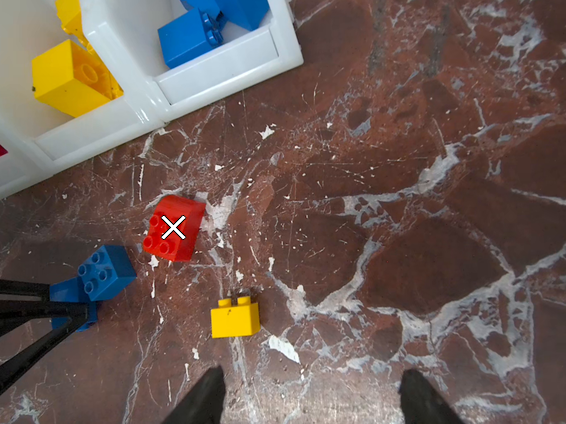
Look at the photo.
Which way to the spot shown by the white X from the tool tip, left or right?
left

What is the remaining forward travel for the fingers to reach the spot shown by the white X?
5.2 inches

